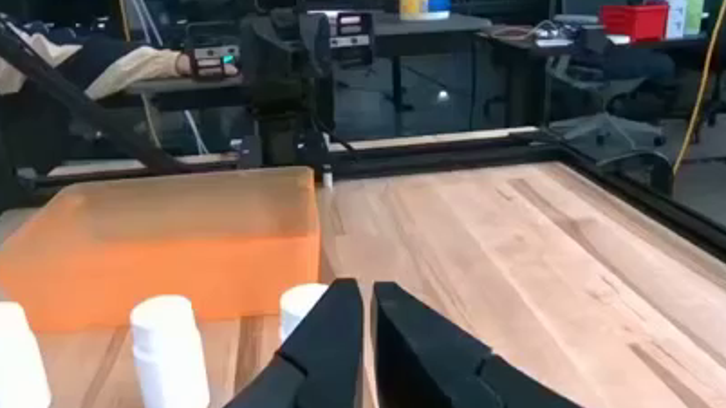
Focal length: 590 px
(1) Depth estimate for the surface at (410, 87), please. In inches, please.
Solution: 131.1 in.
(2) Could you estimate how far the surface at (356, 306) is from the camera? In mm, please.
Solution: 93 mm.
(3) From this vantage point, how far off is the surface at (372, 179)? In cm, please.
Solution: 77.1 cm.
